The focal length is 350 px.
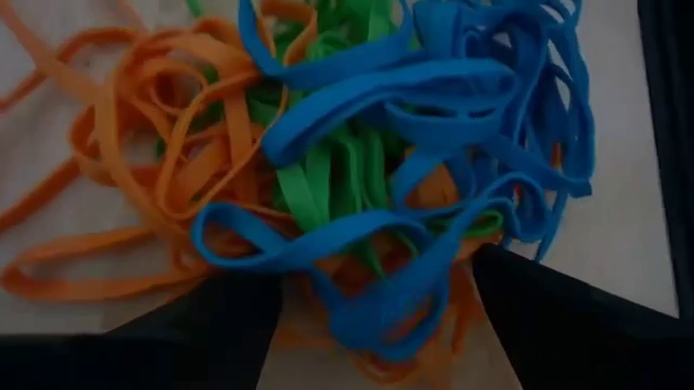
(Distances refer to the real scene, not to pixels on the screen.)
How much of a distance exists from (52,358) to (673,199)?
183mm

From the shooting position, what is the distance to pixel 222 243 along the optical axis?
0.08m

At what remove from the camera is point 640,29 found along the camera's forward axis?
0.14m

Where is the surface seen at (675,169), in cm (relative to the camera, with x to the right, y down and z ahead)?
(12.7, -1.1, 13.6)

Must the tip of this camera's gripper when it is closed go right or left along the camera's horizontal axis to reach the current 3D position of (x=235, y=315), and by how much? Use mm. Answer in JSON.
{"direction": "left", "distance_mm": 34}

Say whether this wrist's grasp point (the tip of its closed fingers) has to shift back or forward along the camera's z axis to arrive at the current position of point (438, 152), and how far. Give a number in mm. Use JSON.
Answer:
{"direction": "back", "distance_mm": 23}

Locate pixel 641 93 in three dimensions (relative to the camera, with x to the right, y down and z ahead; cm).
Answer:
(11.5, -4.1, 13.7)

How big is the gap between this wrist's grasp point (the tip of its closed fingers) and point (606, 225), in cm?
8.5

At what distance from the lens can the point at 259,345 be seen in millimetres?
91

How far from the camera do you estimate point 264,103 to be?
0.09m

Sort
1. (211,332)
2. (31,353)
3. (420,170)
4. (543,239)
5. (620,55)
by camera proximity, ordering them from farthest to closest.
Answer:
(620,55), (543,239), (420,170), (211,332), (31,353)

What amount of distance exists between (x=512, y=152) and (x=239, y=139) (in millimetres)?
75

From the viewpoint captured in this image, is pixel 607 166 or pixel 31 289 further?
pixel 607 166

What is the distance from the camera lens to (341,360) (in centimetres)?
10.1

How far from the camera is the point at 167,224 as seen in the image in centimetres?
7.9

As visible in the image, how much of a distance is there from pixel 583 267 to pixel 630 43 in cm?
9.4

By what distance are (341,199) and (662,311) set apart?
0.418 ft

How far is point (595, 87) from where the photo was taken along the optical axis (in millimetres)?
134

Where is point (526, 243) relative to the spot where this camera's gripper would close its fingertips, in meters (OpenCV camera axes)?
(0.049, -0.004, 0.006)

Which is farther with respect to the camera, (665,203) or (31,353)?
(665,203)

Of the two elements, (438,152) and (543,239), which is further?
(543,239)

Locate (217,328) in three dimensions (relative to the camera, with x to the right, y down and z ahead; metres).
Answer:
(-0.025, 0.025, 0.066)

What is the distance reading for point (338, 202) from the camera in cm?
8.4

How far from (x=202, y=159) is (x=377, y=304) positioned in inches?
2.14

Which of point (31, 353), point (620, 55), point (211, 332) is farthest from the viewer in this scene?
point (620, 55)

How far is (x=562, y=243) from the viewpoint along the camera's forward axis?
0.12 m

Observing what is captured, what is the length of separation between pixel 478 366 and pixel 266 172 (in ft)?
0.29
